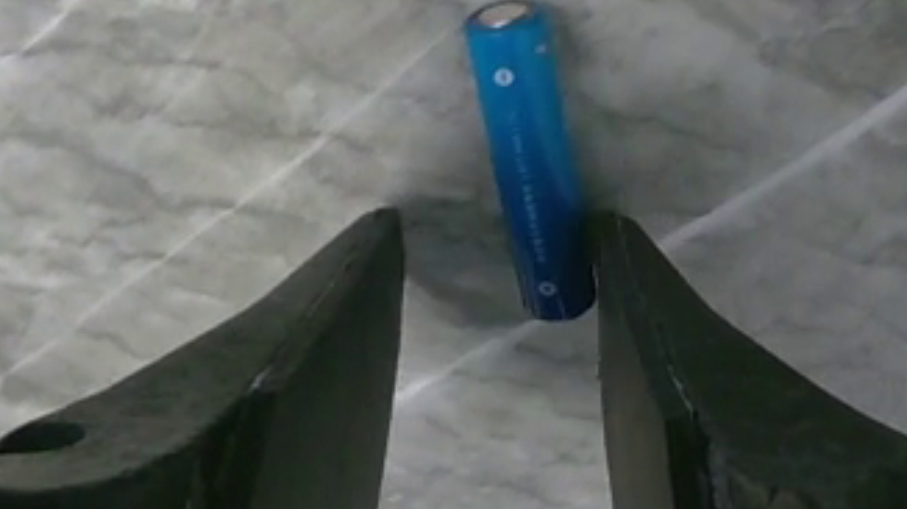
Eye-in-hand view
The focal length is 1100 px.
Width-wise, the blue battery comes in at 10 mm.
